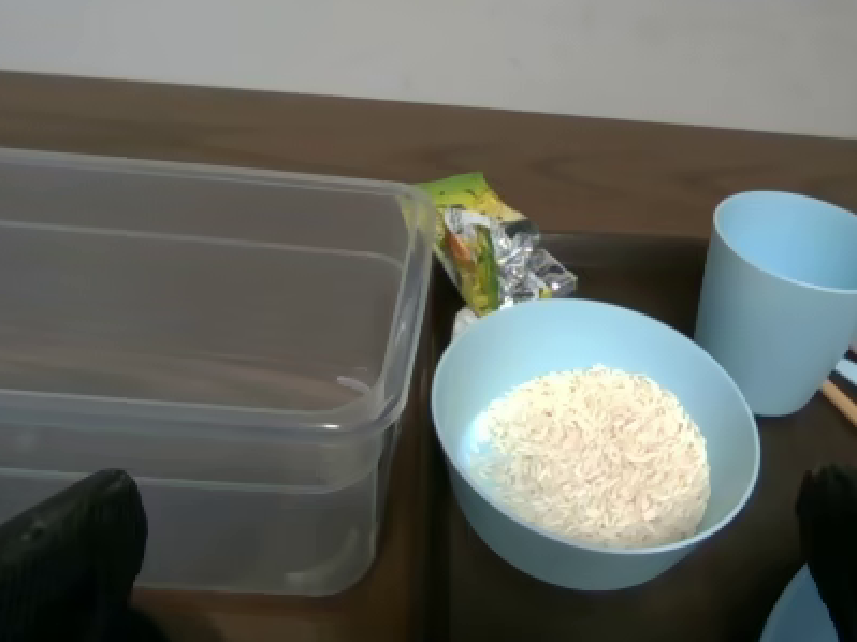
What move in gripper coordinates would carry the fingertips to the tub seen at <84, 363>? 17.6 cm to the left; 11.0 cm down; 18.9 cm forward
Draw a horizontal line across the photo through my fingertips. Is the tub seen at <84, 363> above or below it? Above
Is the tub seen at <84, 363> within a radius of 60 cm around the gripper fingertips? Yes
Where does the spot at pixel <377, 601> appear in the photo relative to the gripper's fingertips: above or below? Below
